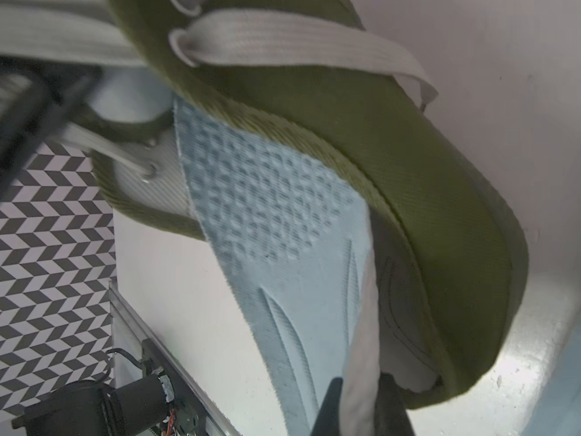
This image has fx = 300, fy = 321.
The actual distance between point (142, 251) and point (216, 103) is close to 0.430 metres.
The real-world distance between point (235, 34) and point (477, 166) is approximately 0.114 metres.
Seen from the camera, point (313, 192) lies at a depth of 0.099 metres.
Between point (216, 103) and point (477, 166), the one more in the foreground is point (216, 103).
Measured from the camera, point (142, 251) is 0.456 metres away.
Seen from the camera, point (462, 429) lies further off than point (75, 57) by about 0.059 metres.
